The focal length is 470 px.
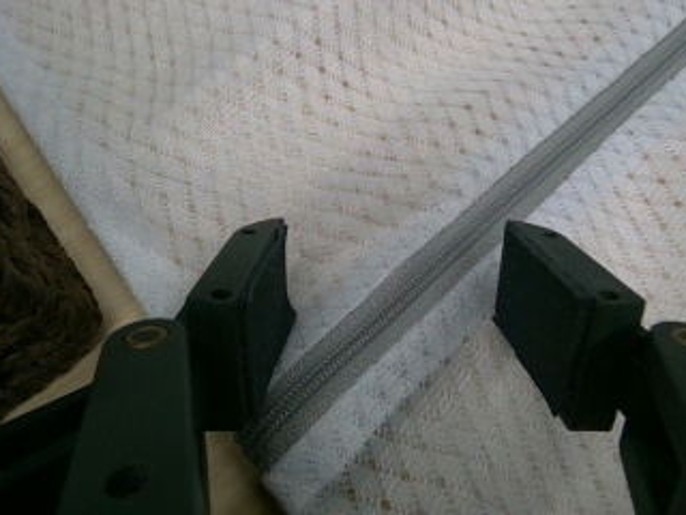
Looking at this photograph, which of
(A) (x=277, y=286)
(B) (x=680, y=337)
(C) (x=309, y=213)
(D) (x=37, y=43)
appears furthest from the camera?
(D) (x=37, y=43)

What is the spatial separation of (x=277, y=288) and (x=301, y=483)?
3.7 centimetres

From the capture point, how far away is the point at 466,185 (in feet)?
0.388

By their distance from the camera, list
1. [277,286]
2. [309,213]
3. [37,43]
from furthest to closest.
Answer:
1. [37,43]
2. [309,213]
3. [277,286]

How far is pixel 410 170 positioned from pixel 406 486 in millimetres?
75

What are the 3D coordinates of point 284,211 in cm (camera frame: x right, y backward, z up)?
(-1.4, -11.6, 1.1)

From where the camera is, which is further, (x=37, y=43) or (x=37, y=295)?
(x=37, y=43)

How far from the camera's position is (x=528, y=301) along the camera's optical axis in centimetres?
8.7

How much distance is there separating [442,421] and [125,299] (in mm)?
74

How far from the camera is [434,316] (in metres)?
0.100

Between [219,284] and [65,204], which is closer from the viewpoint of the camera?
[219,284]

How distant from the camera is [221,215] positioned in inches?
4.42

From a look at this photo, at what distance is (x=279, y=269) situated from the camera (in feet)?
0.308

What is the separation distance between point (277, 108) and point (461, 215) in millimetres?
59

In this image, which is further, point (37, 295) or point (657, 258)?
point (657, 258)

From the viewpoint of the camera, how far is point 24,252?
8.7 centimetres

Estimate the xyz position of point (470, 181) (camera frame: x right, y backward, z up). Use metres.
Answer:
(0.033, -0.119, 0.020)

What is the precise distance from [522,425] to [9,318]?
3.73 inches

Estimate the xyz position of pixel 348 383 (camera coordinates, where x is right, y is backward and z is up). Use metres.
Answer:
(0.001, -0.094, -0.025)

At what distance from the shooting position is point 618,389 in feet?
0.238

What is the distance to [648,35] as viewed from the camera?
135 mm

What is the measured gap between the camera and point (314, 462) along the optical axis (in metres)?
0.088

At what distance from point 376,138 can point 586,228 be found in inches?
2.38
